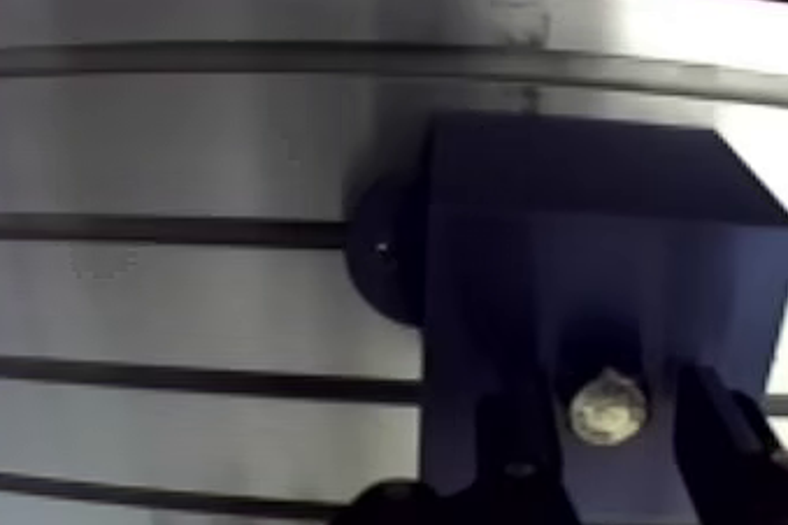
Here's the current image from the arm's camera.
[request] Is the bolt at (607,412) more than 26 mm in width? Answer in JSON.
[reply] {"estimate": false}
[request] How far away from the viewer does the bolt at (607,412) sit? (Unit: millimetres) Answer in JSON.
[reply] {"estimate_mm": 174}
